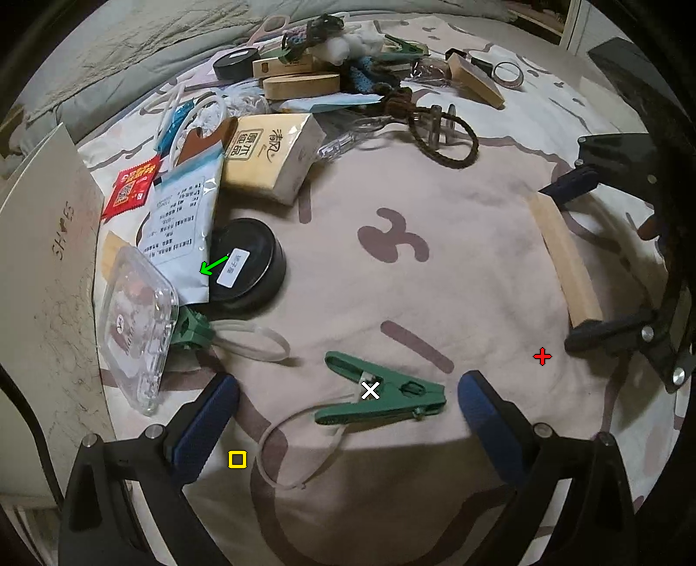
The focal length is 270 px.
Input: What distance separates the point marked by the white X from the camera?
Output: I'd estimate 105 mm.
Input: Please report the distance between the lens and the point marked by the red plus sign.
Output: Approximately 102 mm.
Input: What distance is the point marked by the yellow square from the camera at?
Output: It's roughly 96 mm from the lens.
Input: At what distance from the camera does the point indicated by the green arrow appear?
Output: Depth: 111 mm.
